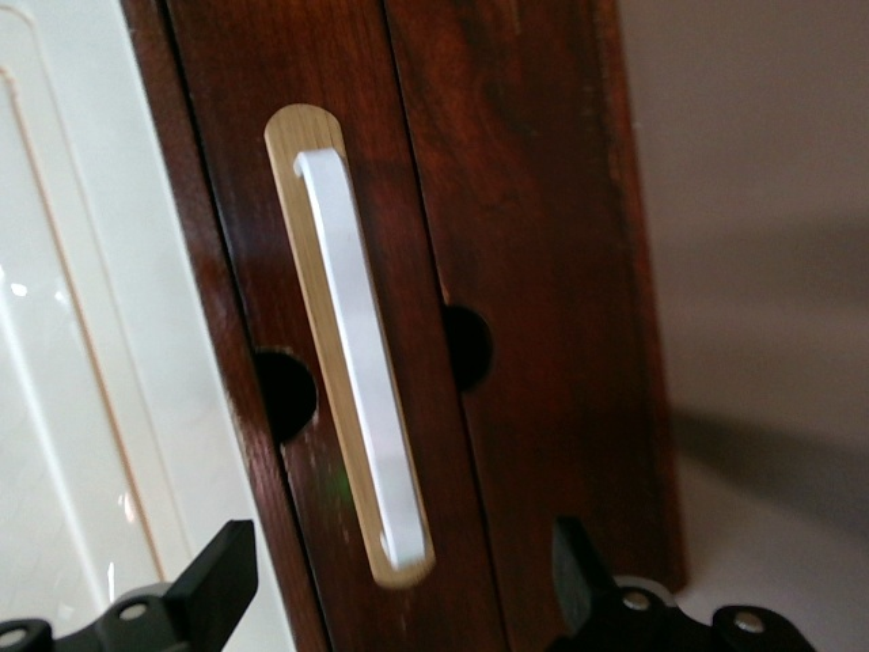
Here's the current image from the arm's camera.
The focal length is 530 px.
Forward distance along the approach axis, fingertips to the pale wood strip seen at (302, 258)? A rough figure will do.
2 in
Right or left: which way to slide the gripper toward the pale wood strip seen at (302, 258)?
Left
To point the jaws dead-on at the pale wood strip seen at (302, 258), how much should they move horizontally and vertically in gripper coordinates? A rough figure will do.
2 in to the left / 3 in up
